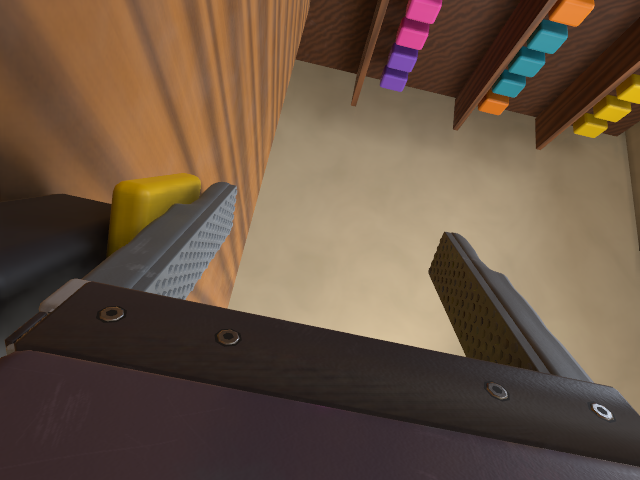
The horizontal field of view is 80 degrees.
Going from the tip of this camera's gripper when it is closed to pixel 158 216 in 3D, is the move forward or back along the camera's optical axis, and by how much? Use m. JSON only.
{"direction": "back", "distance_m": 0.055}

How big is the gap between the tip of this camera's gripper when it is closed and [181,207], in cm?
7.5

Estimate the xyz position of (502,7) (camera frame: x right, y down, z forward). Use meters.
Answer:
(0.829, -1.056, 1.717)

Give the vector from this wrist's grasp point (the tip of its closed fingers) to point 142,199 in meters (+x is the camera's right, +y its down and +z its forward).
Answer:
(-0.064, -0.008, -0.066)

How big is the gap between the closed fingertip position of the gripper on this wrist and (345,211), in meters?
2.07

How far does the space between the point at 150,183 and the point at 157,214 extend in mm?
11

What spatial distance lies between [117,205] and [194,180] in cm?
5.0

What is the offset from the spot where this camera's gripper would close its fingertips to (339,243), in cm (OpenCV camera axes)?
(10.4, 2.5, 198.8)

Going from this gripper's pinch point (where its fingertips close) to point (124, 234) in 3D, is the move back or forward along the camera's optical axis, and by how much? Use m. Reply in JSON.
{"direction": "back", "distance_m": 0.065}

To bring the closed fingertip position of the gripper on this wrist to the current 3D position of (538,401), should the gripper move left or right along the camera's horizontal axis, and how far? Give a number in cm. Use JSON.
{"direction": "right", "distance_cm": 3.3}

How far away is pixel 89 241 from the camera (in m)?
0.12

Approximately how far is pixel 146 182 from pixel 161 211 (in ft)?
0.04

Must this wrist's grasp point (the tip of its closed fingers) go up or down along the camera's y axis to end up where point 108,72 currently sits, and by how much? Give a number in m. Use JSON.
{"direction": "up", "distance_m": 0.076}

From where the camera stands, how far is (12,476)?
1.59 inches

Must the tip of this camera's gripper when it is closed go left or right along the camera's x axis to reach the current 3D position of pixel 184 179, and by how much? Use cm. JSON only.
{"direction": "left", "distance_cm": 6.4}

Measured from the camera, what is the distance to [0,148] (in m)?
0.13

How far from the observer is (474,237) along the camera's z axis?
2291mm

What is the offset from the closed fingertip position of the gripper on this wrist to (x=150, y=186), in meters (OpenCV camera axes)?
(-0.063, -0.013, -0.062)

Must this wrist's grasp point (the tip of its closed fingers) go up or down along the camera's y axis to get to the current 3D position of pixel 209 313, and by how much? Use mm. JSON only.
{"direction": "down", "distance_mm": 19}

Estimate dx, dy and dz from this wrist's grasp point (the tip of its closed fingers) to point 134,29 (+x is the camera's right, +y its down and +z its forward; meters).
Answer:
(-0.104, -0.104, 0.009)
